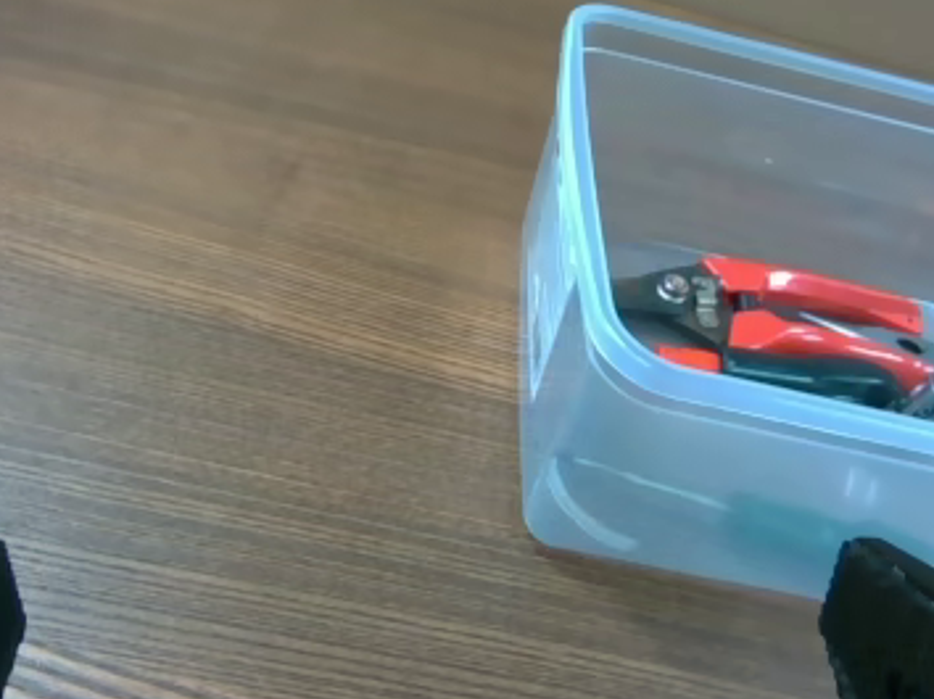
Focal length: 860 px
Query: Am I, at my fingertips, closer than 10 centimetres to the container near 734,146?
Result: No.
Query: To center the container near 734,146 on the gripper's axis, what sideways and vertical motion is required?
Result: Right: 12.6 centimetres and down: 3.4 centimetres.
